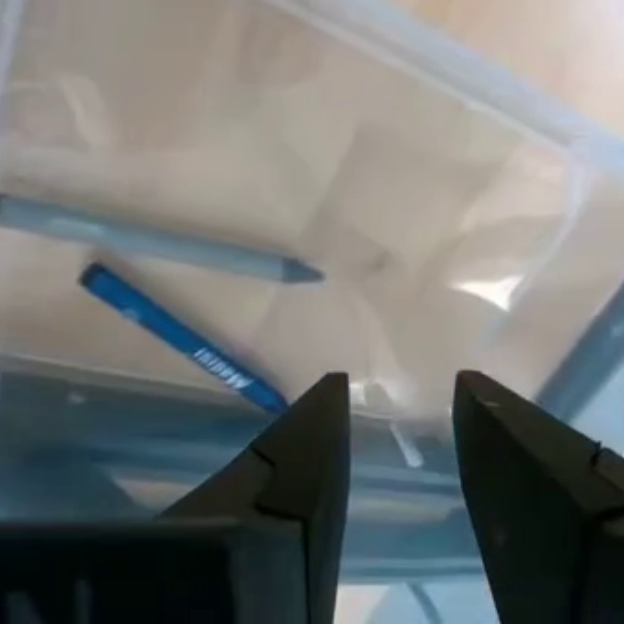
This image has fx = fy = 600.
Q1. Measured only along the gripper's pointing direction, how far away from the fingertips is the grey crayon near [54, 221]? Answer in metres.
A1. 0.056 metres.

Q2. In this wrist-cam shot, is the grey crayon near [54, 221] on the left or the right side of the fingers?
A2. Left, judging by the image.

